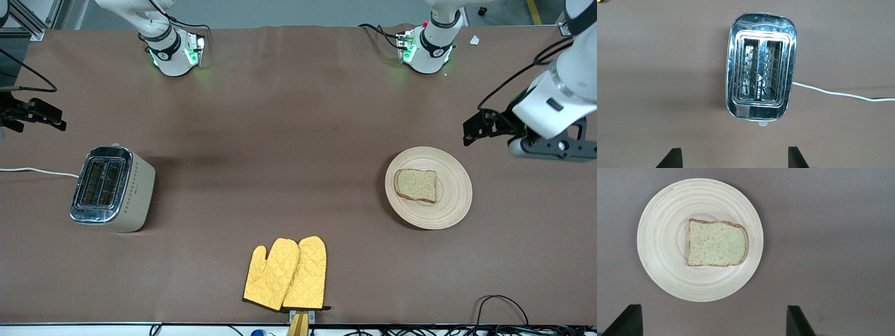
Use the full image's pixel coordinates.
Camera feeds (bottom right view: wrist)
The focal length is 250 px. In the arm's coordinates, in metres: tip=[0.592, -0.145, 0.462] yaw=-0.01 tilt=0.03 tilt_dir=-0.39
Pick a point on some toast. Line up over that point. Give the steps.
Toast: at (716, 244)
Going straight down, the gripper lands at: (721, 235)
Offset right in the image ~ -0.013 m
Offset up in the image ~ -0.022 m
Image right, in the arm's axes = (cos(yaw), sin(yaw)) = (cos(-0.01), sin(-0.01)) = (1.000, -0.010)
Image up, in the arm's axes = (-sin(yaw), cos(yaw)) = (0.010, 1.000)
Move = offset right * image right + offset up * image up = -0.013 * (1.000, -0.010) + (-0.022) * (0.010, 1.000) = (-0.013, -0.022) m
Target = tip + move = (0.592, -0.145) + (-0.013, -0.022) = (0.579, -0.167) m
Length of the move = sqrt((-0.013)**2 + (-0.022)**2) = 0.026 m
Lined up before moving (within 0.02 m)? 0.026 >= 0.02, so no
